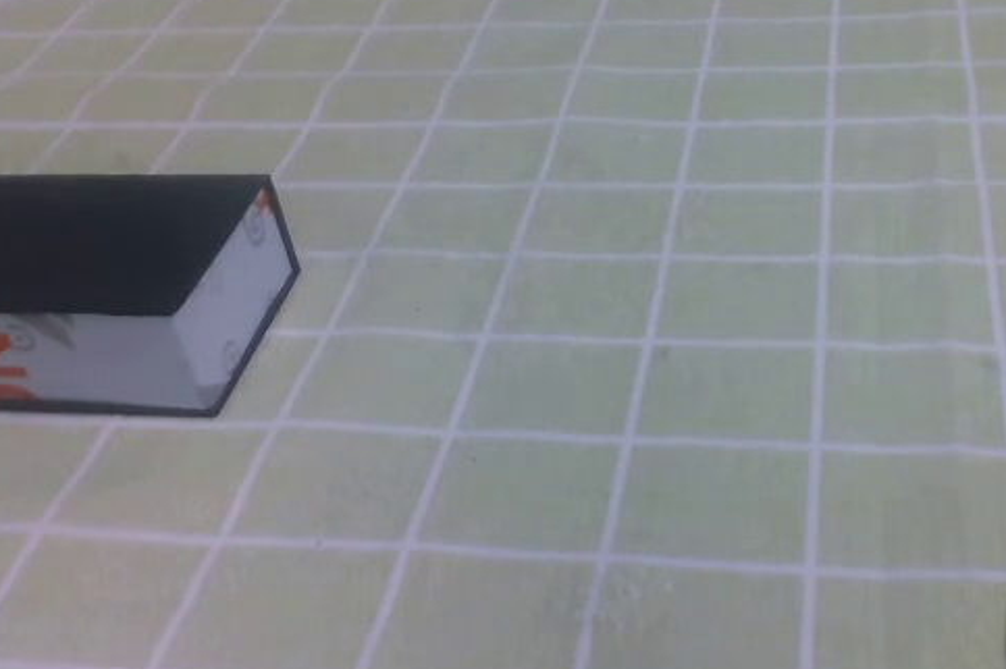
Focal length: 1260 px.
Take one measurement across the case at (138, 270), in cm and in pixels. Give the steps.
Physical size ≈ 7.5 cm
Opposite edges: (138, 175), (138, 414)
Size in the image = 414 - 175 = 239 px
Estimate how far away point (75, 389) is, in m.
0.36
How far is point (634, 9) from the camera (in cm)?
54.5
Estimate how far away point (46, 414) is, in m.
0.36
